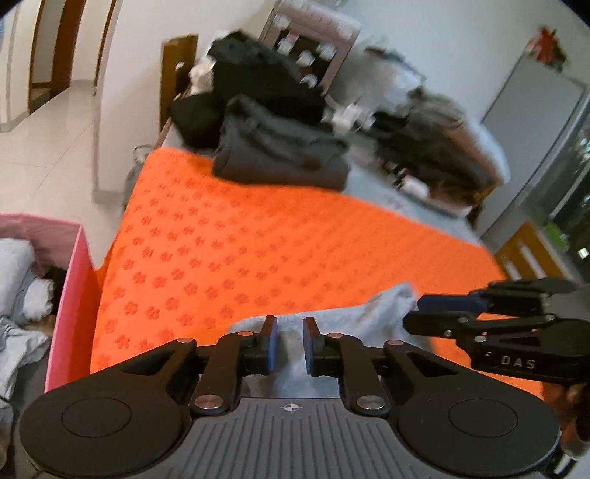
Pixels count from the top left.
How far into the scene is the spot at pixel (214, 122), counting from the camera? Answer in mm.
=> 338 millimetres.
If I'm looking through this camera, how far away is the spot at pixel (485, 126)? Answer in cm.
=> 119.5 centimetres.
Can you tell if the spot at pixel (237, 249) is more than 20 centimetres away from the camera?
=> Yep.
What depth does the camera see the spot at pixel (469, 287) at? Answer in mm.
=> 434 millimetres.
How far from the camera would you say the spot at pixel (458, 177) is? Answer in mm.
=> 555 millimetres.
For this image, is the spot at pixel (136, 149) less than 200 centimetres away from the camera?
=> Yep.
